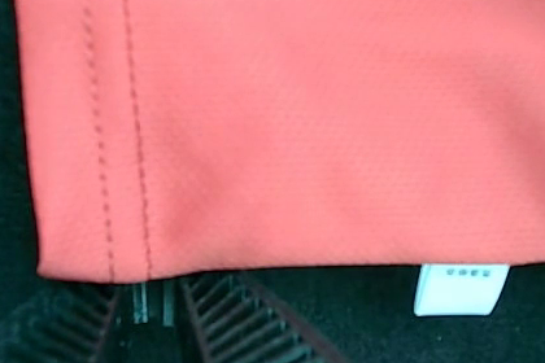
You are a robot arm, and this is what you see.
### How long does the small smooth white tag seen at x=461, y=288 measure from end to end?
1.7 centimetres

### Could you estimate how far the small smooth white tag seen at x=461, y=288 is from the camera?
11.6 centimetres

